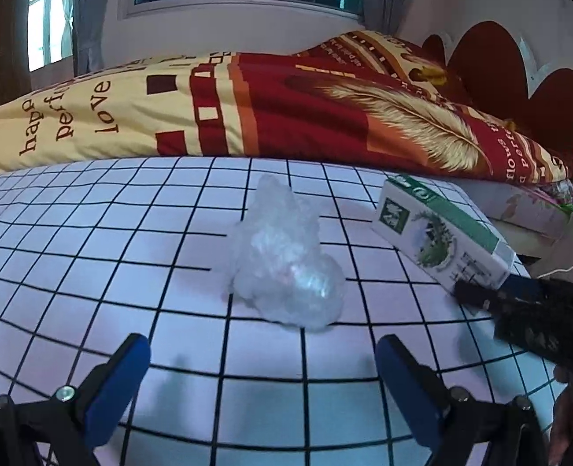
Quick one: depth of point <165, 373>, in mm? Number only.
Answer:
120
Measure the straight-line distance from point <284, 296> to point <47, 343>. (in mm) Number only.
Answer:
158
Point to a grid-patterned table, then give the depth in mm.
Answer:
<92, 276>, 161 mm
